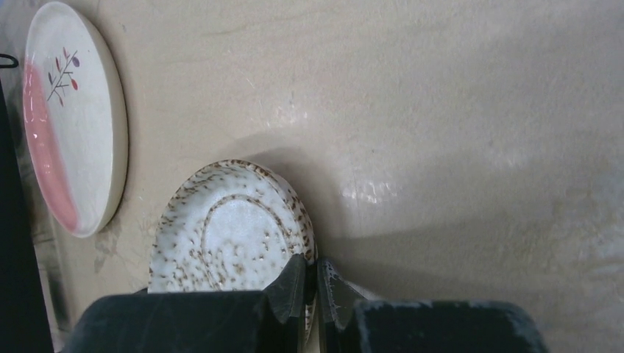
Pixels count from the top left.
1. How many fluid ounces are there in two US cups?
There are 16 US fluid ounces in two US cups.
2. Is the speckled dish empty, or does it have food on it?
The speckled dish is empty.
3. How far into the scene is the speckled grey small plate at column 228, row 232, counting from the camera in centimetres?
About 17.6 cm
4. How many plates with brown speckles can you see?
You can see one plate with brown speckles.
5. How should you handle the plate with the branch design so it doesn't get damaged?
Grip the rim gently; don't drop it.
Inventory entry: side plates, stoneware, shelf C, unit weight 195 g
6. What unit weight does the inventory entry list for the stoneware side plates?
195 g
